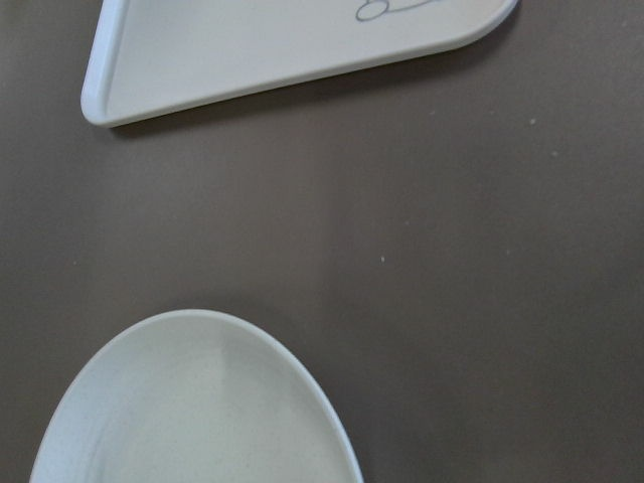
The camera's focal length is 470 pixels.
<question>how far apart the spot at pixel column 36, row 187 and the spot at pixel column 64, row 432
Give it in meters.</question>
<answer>~0.20m</answer>
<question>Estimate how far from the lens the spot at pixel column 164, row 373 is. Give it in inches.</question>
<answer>~10in</answer>
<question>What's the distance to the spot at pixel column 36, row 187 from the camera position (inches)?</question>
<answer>~15in</answer>
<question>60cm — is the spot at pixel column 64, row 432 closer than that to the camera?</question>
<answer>yes</answer>
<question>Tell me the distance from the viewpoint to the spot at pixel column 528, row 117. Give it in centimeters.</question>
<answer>~21cm</answer>
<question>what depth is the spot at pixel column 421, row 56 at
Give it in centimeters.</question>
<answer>~24cm</answer>
